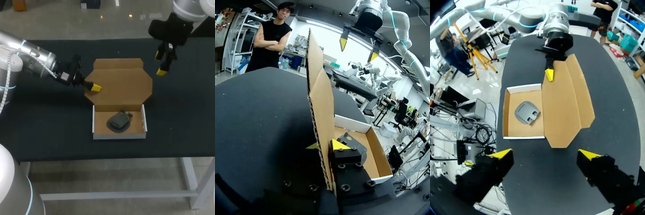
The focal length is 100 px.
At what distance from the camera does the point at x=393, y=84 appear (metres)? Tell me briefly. It's roughly 1.35 metres from the lens.
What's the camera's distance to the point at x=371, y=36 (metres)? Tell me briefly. Roughly 0.21 metres.
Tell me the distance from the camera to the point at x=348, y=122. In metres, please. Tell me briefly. Depth: 0.29 metres.
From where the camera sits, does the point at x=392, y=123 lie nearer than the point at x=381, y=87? No.
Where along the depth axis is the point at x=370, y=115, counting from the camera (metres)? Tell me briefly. That's 1.71 metres.
